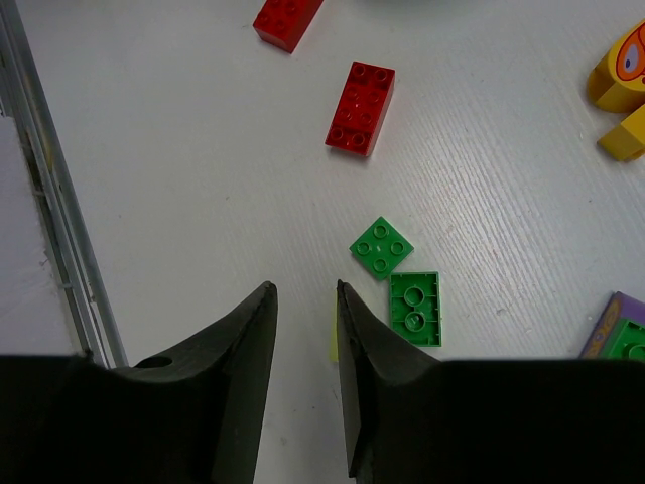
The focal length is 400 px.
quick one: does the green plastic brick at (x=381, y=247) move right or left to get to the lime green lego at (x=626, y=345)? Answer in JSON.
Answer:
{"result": "right"}
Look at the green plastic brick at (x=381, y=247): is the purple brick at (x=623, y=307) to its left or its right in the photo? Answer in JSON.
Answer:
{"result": "right"}
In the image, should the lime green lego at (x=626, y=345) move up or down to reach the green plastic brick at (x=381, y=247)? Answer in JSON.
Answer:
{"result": "up"}
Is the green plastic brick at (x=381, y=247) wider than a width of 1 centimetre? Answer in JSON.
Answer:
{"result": true}
